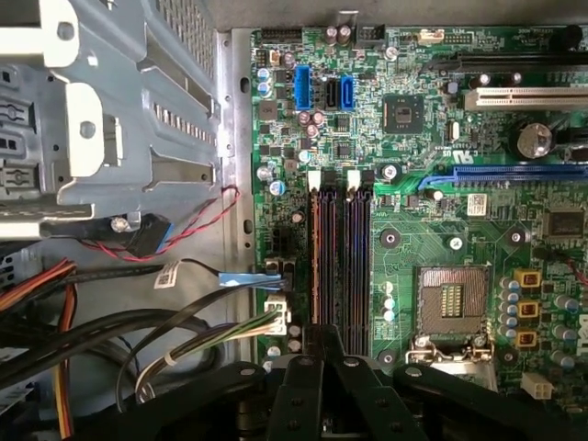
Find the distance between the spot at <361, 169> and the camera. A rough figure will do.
21 cm
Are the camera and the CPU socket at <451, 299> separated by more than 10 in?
no
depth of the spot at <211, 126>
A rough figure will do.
19 cm
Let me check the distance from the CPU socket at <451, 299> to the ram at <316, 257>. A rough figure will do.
9 cm
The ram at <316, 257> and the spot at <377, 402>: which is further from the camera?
the ram at <316, 257>
